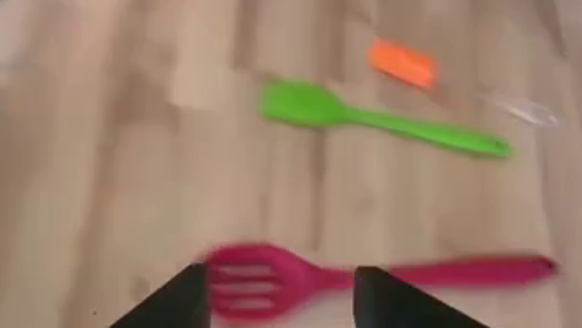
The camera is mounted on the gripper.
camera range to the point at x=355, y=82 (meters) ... 0.477
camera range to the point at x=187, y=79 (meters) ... 0.450
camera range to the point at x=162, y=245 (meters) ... 0.380
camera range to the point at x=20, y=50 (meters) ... 0.436
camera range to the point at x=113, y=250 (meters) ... 0.373
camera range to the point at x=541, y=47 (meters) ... 0.530
